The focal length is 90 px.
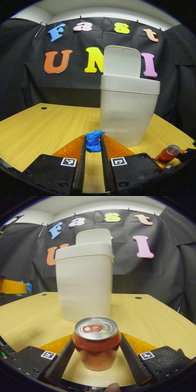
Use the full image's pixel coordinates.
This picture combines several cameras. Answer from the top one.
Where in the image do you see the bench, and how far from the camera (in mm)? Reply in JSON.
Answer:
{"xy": [35, 128], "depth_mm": 330}

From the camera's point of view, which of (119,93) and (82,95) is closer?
(119,93)

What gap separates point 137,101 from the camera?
0.23m

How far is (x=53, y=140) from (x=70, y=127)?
13.4cm

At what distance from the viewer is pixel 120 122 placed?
0.24 metres

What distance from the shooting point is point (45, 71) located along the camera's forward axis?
0.75 m

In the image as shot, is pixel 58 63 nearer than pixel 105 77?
No

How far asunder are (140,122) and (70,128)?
32.6cm

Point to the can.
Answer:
[168, 153]

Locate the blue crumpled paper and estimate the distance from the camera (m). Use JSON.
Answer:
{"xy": [93, 140], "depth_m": 0.130}

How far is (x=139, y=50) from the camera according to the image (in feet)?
2.47

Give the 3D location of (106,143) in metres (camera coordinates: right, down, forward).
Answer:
(0.013, 0.076, 0.111)

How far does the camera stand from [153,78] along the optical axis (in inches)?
29.20

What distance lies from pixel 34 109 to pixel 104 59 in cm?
65.4

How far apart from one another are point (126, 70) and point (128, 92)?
24.4 centimetres

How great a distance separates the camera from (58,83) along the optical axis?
0.77m

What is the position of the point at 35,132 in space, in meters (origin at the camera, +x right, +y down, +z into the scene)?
(-0.287, 0.182, 0.296)

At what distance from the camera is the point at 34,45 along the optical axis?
2.109 ft

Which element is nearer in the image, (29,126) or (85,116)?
(29,126)

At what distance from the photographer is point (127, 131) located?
0.25m
